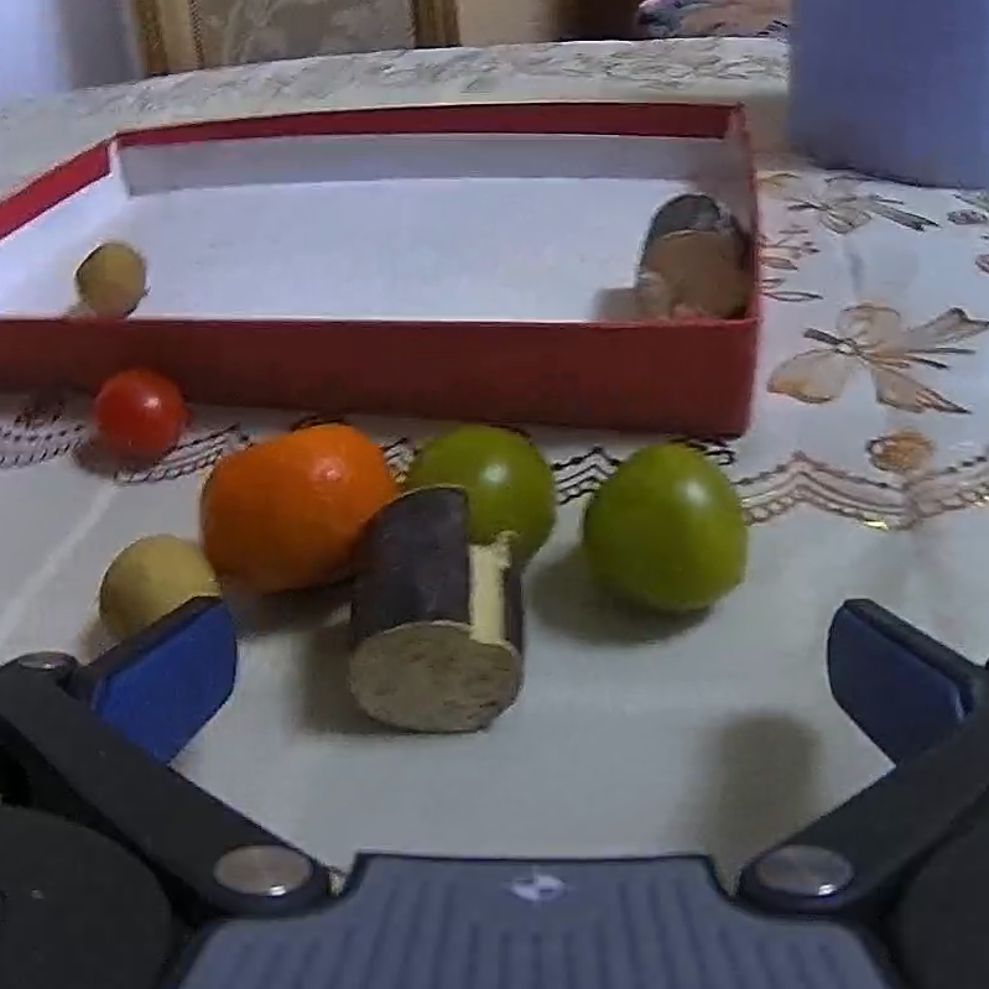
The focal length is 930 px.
Operator: If y increases upward from the bottom of the image, is the y of the tall blue kettle minus the y of the green fruit located at (666, 544) positive or negative?
Robot: positive
Operator: Would it be a mistake to describe the dark cut cylinder located at (438, 604) as being to the right of the tall blue kettle in this photo?
Robot: yes
Operator: To stretch a string straight from the camera to one object, which needs the longer string, the tall blue kettle or the dark cut cylinder located at (438, 604)?
Robot: the tall blue kettle
Operator: Suppose the tall blue kettle and the green fruit located at (666, 544) were shifted, keeping their distances from the camera, so it looked straight through both. Which would be in front, the green fruit located at (666, 544) or the tall blue kettle?
Robot: the green fruit
Operator: Setting something down next to the tall blue kettle but not between the green fruit located at (666, 544) and the tall blue kettle, which side of the tall blue kettle should it go, left or right?
Robot: right
Operator: If a slot were cut just big enough for the tall blue kettle to pass through lying flat, could the green fruit located at (666, 544) also pass through it?
Robot: yes
